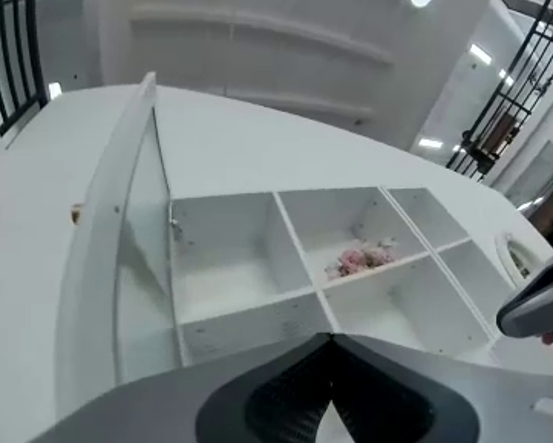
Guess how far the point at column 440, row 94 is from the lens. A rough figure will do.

It's about 374 centimetres away.

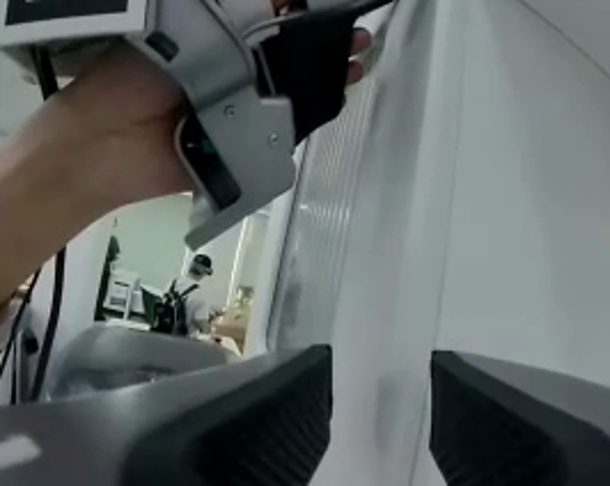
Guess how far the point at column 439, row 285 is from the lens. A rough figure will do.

It's about 13 centimetres away.

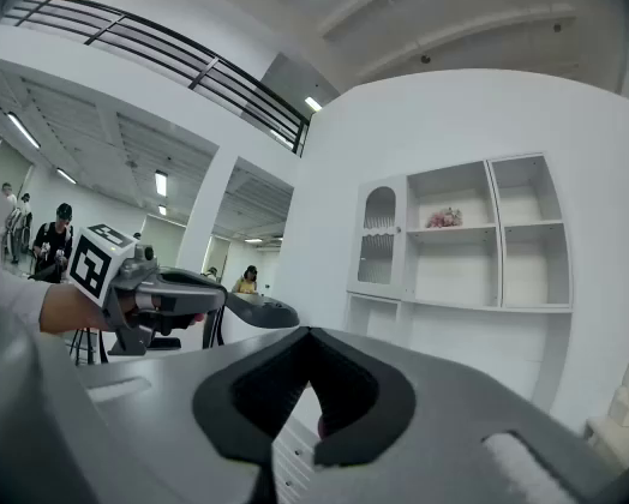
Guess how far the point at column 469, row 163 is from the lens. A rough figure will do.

It's about 63 centimetres away.

